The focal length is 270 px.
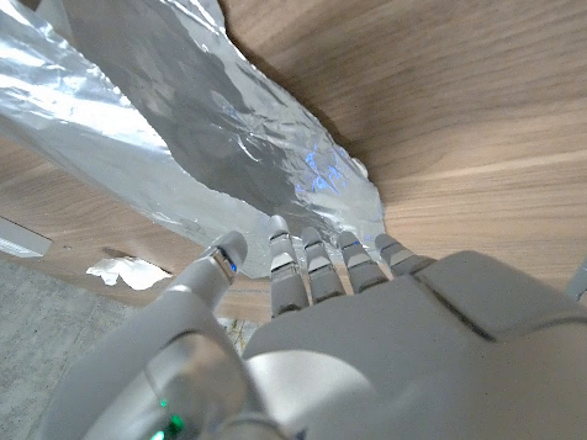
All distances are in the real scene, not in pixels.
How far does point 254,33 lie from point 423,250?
0.760 feet

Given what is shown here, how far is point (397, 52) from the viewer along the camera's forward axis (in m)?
0.132

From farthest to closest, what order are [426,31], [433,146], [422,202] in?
[422,202] → [433,146] → [426,31]

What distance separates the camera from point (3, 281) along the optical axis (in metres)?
0.832

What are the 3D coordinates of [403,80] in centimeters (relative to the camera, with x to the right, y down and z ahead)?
(5.6, -6.5, 14.2)

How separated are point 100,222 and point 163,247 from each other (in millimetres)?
89

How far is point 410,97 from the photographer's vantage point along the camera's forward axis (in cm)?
14.9

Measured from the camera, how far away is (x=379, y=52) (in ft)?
0.437

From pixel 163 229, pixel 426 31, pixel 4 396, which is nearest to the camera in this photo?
pixel 426 31

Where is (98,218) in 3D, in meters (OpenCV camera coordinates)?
(-0.273, -0.001, 0.385)

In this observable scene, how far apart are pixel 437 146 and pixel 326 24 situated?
0.094 metres

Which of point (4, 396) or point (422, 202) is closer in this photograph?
point (422, 202)

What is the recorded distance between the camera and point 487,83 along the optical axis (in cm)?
13.4

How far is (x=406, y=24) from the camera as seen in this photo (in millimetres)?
122

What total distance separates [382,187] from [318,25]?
0.116 m

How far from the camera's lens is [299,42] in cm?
13.7

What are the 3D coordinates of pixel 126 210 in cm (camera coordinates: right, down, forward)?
(-20.7, -1.1, 34.0)

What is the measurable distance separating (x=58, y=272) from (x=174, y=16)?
96.6cm

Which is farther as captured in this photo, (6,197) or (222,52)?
(6,197)

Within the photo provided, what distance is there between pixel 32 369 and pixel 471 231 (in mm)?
1222

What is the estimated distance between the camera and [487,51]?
124 mm

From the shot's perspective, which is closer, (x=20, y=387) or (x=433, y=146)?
(x=433, y=146)

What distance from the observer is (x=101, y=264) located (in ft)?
1.611
